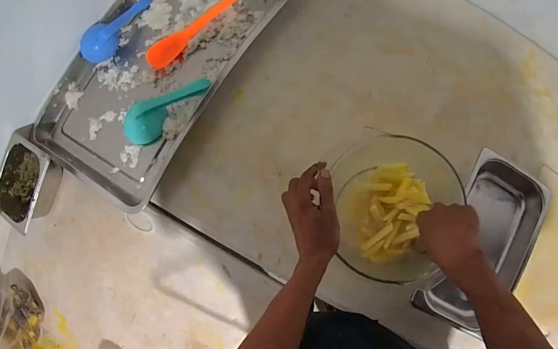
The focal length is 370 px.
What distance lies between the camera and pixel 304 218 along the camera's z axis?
50.4cm

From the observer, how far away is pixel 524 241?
586 millimetres

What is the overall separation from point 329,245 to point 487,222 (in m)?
0.37

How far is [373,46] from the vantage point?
72.0 centimetres

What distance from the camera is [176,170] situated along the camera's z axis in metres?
0.73

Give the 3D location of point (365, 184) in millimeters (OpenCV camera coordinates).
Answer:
(153, 16, 638)

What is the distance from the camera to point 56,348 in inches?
27.27

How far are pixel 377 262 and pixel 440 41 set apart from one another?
491 mm

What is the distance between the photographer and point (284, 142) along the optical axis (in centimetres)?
70.5

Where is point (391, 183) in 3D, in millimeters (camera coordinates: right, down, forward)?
(198, 13, 625)

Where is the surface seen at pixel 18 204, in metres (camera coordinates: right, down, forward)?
(-0.644, 0.033, 0.729)

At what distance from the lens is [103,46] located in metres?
0.74

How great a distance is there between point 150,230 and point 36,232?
0.35 meters

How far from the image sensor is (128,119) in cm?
71.8

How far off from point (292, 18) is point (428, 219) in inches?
20.60

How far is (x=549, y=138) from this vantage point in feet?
2.09
